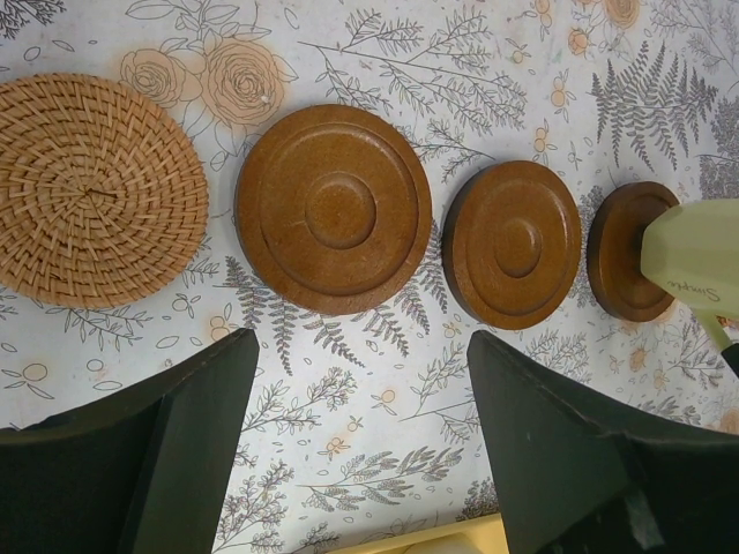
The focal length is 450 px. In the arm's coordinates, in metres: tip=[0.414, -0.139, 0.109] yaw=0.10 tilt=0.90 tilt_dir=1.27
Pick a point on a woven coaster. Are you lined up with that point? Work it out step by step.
Woven coaster: pixel (104, 185)
Spot straight below the gripper: (281, 306)
Offset right in the picture ≈ -0.080 m
Offset up in the picture ≈ 0.057 m
Picture right, in the arm's axes = (cos(yaw), sin(yaw)) = (cos(0.10), sin(0.10)) = (0.995, 0.100)
Picture up, in the arm's axes = (-sin(yaw), cos(yaw)) = (-0.100, 0.995)
Move = offset right × picture right + offset up × picture up = -0.080 × (0.995, 0.100) + 0.057 × (-0.100, 0.995) = (-0.085, 0.049) m
Target = tip + move = (0.414, -0.139) + (-0.085, 0.049) = (0.329, -0.090) m
Length of the move = √((-0.085)² + 0.049²) = 0.098 m
Lined up (within 0.02 m)? 0.098 ≥ 0.02, so no
